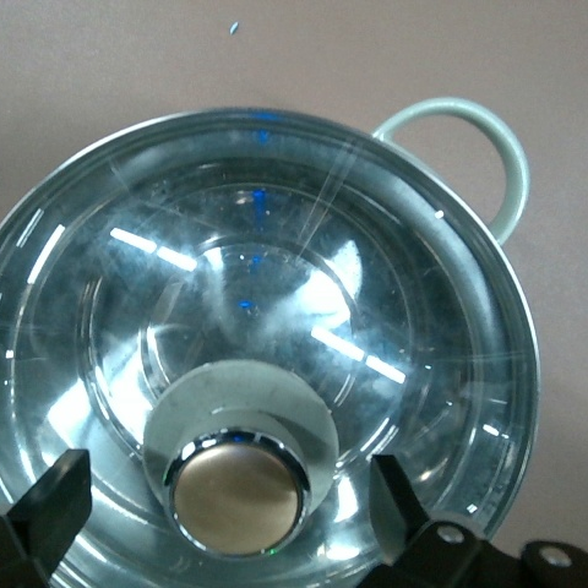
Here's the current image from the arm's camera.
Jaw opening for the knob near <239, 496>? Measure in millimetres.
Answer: roughly 40 mm
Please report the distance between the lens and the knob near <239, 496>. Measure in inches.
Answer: roughly 5.3 in
